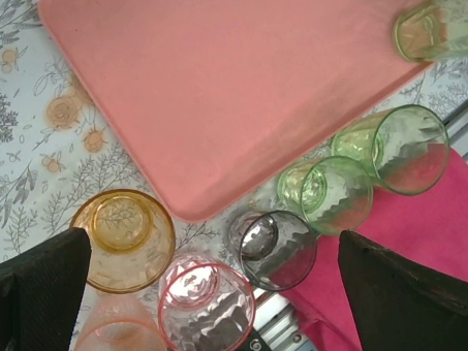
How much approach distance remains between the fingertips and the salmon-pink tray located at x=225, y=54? 28.5 cm
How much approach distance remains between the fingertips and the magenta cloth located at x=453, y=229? 17.0 cm
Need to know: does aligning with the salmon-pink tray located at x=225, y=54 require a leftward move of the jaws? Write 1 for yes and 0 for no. 0
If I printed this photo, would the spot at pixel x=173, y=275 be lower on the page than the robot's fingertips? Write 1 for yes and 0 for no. 1
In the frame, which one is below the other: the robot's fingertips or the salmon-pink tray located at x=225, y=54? The robot's fingertips
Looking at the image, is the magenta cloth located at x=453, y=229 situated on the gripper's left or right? Right
